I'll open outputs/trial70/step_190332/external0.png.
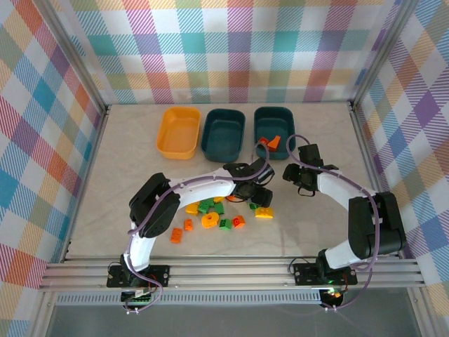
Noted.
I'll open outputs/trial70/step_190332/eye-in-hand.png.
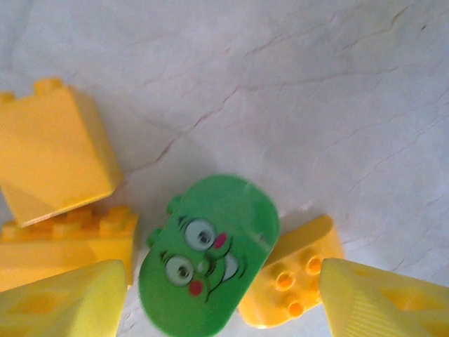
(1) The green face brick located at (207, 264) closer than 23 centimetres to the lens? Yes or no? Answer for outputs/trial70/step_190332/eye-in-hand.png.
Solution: Yes.
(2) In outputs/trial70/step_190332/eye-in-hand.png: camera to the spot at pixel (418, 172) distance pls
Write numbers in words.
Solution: Sixteen centimetres.
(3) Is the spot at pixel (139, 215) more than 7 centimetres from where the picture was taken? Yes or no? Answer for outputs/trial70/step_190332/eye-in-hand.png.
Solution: Yes.
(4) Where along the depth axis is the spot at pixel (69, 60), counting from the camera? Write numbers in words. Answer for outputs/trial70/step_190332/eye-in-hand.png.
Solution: Eleven centimetres.
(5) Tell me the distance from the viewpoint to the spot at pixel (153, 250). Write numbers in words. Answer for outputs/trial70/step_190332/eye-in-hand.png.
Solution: Ten centimetres.
